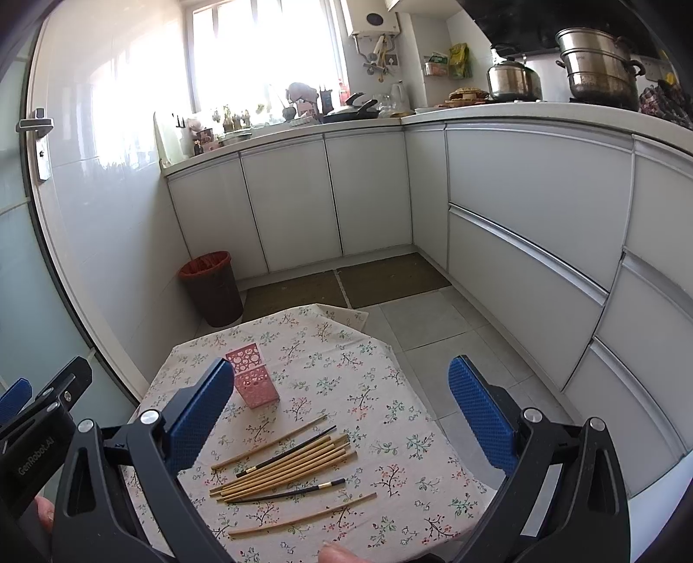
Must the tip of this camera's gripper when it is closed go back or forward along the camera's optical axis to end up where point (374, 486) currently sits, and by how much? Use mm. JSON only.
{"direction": "forward", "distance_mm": 183}

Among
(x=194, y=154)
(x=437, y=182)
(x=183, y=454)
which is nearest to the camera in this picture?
(x=183, y=454)

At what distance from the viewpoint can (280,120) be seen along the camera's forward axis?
4.994 feet

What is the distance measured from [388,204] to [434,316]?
63.6 cm

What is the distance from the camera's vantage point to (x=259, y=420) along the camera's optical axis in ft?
1.465

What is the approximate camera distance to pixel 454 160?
32.82 inches

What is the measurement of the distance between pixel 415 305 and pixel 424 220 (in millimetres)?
440

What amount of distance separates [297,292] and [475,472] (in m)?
1.118

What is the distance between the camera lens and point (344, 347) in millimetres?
593

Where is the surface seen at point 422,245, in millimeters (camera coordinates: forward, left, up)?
(1337, -422, 216)

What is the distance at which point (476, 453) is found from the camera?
0.528m

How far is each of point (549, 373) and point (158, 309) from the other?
136.0cm

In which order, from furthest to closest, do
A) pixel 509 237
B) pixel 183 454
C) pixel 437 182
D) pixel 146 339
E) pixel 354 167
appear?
pixel 354 167 > pixel 437 182 > pixel 146 339 > pixel 509 237 > pixel 183 454

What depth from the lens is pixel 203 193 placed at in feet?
3.653

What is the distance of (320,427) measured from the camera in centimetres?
42.2

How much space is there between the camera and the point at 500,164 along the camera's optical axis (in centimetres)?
60.8

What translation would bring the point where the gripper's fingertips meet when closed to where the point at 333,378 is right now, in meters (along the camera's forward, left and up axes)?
(0.391, 0.017, -0.149)

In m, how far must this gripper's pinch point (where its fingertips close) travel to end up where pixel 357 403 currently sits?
0.376

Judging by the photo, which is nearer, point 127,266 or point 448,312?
point 127,266

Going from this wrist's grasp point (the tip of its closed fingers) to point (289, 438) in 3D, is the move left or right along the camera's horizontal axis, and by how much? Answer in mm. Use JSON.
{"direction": "left", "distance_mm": 93}

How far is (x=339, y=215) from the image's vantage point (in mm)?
1311

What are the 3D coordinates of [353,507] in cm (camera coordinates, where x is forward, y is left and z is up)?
(28.7, -1.6, -31.9)

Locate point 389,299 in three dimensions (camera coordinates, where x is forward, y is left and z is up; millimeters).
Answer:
(1180, -211, -57)

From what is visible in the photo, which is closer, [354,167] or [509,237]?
[509,237]

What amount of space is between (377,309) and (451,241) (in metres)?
0.428

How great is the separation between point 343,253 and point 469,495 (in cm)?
127.1

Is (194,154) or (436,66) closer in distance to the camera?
(436,66)
